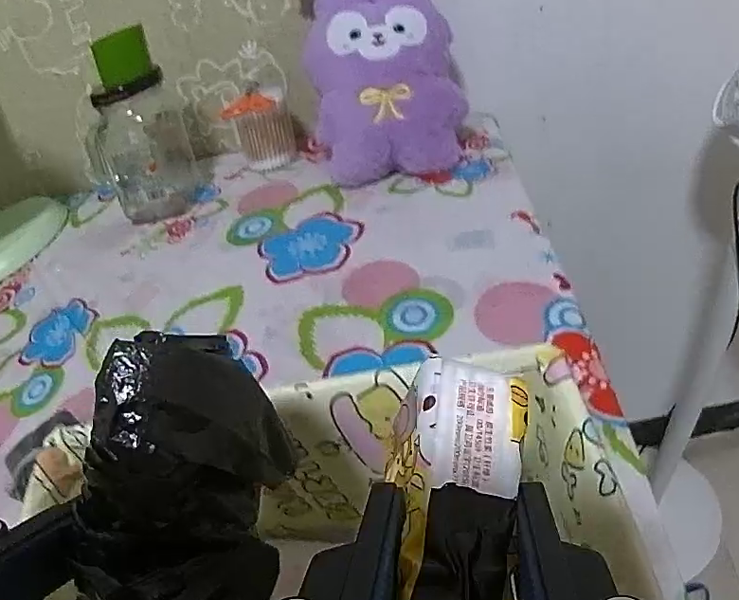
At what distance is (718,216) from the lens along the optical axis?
706 millimetres

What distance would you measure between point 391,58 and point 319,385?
381 mm

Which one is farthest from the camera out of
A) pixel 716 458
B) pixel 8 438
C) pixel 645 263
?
pixel 716 458

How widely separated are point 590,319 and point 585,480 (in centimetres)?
71.5

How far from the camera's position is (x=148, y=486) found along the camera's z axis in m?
0.11

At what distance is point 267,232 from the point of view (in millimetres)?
484

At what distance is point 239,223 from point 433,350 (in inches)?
9.74

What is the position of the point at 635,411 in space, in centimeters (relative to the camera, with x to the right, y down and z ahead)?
(47.0, 19.5, 94.7)

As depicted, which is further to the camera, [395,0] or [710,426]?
[710,426]

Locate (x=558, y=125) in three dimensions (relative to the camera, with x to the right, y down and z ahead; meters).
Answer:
(0.215, -0.208, 0.638)

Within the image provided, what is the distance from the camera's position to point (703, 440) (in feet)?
3.41

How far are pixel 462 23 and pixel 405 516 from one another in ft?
1.90

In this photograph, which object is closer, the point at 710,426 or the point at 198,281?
the point at 198,281

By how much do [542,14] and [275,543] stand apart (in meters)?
0.57

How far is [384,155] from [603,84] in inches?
11.81

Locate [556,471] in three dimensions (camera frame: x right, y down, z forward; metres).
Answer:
(0.059, 0.055, 0.174)

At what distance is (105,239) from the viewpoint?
54.3cm

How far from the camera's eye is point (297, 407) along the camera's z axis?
0.19m

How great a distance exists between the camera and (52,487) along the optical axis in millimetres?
183

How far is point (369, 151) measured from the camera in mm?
499

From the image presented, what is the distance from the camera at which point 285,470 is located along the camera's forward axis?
0.465 ft

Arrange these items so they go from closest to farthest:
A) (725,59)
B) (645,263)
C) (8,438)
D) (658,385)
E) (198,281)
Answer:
(8,438) → (198,281) → (725,59) → (645,263) → (658,385)
